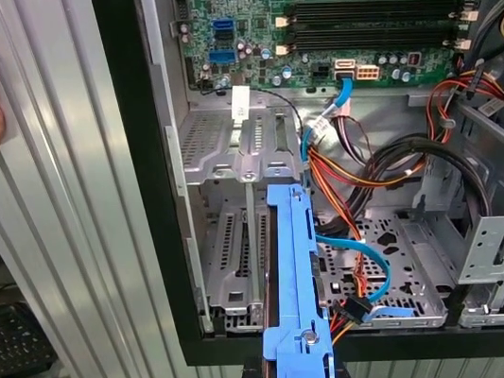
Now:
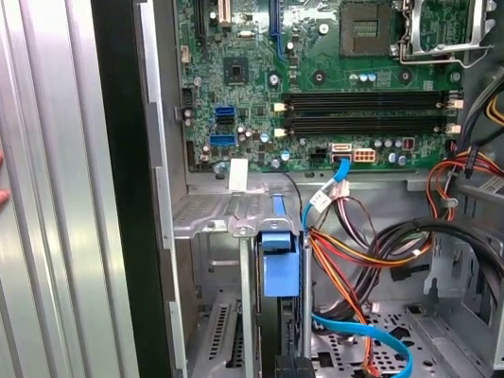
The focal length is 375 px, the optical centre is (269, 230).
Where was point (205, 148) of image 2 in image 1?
[205, 67]
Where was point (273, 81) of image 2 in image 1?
out of view
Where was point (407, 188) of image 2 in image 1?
[408, 103]
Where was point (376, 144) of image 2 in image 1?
[381, 60]
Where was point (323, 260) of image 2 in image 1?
[321, 181]
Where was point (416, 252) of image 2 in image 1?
[408, 172]
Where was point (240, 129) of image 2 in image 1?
[240, 46]
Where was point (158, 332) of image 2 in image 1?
[179, 261]
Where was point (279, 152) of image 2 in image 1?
[280, 69]
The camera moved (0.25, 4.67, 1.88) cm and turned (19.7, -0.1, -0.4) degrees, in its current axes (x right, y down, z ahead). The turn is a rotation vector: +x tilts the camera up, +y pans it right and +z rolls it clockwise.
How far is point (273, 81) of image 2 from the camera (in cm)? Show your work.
Same point in image 1: out of view, so can't triangulate
Depth ≈ 32.2 cm
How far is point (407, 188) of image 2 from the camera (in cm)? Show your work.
Same point in image 1: (408, 103)
Lens distortion: small
Corrected for the turn = (408, 103) rotated by (-19.7, 0.1, 0.4) degrees = (402, 237)
Disparity in y = 237 - 188 = 49 px
Pixels from centre = 237 - 230 = 7 px
Depth = (focal length * move down - pixels from centre * move ahead) / disparity = (375 * 4.67 - 7 * 1.88) / 49 = (1751.25 - 13.16) / 49 = 1738.09 / 49 = 35.5 cm
